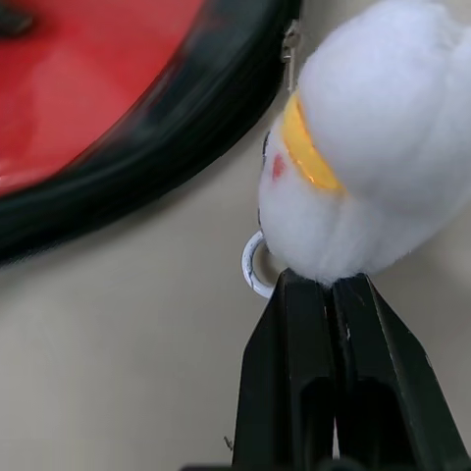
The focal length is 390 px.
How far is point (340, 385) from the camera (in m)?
0.066
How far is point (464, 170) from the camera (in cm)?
6.5
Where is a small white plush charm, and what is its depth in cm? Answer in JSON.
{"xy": [387, 147], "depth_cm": 6.2}
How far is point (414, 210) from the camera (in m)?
0.072
